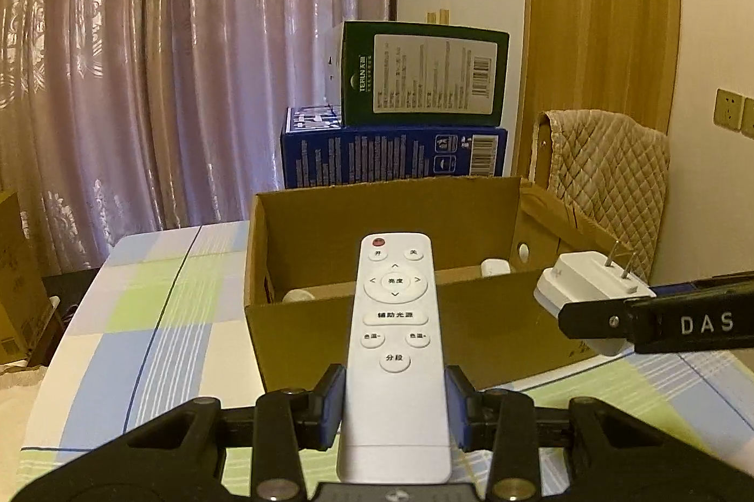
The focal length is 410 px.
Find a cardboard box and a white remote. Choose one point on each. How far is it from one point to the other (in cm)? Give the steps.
Cardboard box: pixel (323, 153), depth ~ 44.8 cm
White remote: pixel (395, 414), depth ~ 13.4 cm
Gap across the image ~ 20.7 cm
Depth gap = 44.8 - 13.4 = 31.4 cm
Distance = sqrt(gap across the image**2 + depth gap**2) = sqrt(20.7**2 + 31.4**2) = 37.6 cm
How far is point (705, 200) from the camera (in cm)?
78.3
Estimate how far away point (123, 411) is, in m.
0.31
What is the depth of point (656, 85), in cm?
77.1
